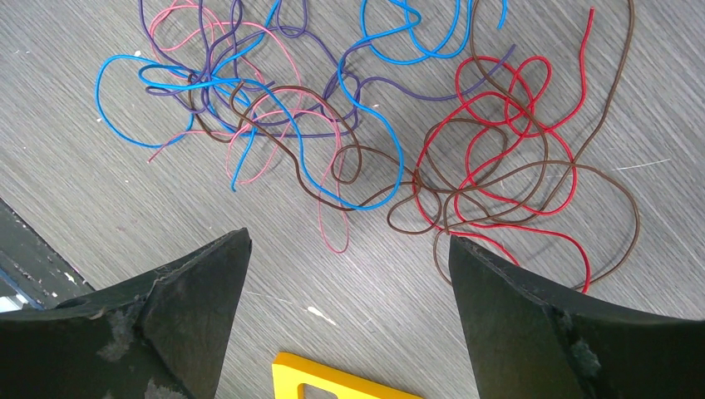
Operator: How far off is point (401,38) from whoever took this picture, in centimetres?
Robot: Close to 22.1 centimetres.
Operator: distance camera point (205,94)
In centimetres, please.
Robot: Approximately 24.3 centimetres.
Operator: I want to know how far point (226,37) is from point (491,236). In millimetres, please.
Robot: Best guess: 215 millimetres.
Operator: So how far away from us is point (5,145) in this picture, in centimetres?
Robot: Around 29.3 centimetres.
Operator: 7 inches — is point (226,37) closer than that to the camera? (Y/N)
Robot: N
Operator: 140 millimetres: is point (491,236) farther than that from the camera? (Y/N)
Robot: Y
